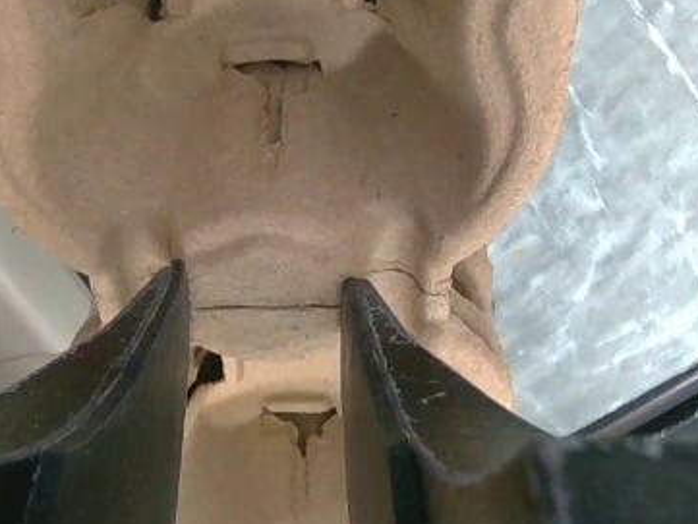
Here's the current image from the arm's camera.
Which one is more in the foreground, the surface at column 590, row 20 or the surface at column 354, row 60? Of the two, the surface at column 590, row 20 and the surface at column 354, row 60, the one nearest the camera is the surface at column 354, row 60.
closer one? the surface at column 343, row 273 / the surface at column 480, row 2 Of the surface at column 480, row 2 and the surface at column 343, row 273, the one nearer the lens is the surface at column 480, row 2.
Would the surface at column 213, row 267 be more than 22 centimetres from the camera in this shot? No.
The surface at column 436, row 250 closer than 10 centimetres to the lens? No.
I need the actual distance from the surface at column 343, row 273 to the surface at column 354, row 60, not the on-screen one. Taking depth into account, the surface at column 343, row 273 and the surface at column 354, row 60 are 4.6 centimetres apart.
is the surface at column 434, row 35 further away than 7 centimetres from cam Yes.
Please estimate how far the surface at column 480, row 2 lies from the surface at column 590, row 20. From the surface at column 480, row 2 to the surface at column 590, row 20 it is 15.7 centimetres.
